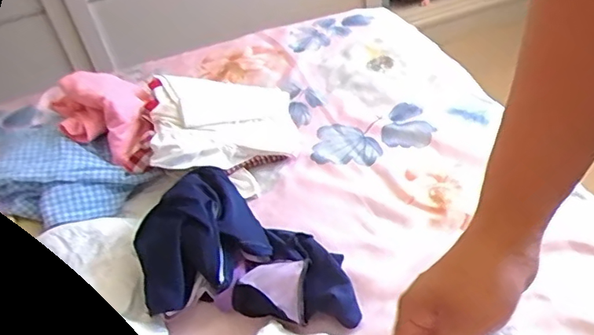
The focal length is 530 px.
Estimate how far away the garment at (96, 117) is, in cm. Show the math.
Edge pixels: (58, 84), (151, 131)
Physical size ≈ 14.0 cm
Size in the image = √((151 − 58)² + (131 − 84)²) = 104 px
Depth = focal length × physical size ÷ size in the image = 530 × 14.0 ÷ 104 = 71.3 cm
